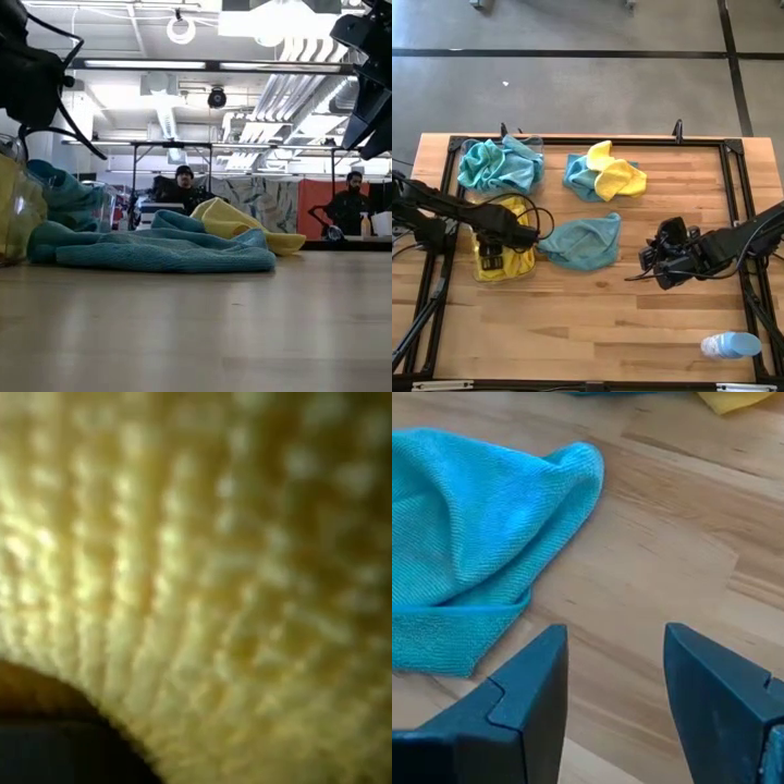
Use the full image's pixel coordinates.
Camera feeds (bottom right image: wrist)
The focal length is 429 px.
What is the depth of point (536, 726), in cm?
6.5
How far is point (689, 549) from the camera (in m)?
0.24
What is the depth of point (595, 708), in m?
0.22
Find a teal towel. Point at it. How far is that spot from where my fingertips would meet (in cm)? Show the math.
Where the fingertips would meet: pixel (622, 640), depth ≈ 10.9 cm
Teal towel: pixel (408, 540), depth ≈ 26.0 cm
Forward = object depth - fingertip depth = 26.0 - 10.9 = 15.1 cm
Right of the fingertips ≈ -11.6 cm
Down from the fingertips ≈ -3.5 cm
Total distance = sqrt(forward^2 + right^2 + down^2) = sqrt(15.1^2 + (-11.6)^2 + (-3.5)^2) = 19.4 cm
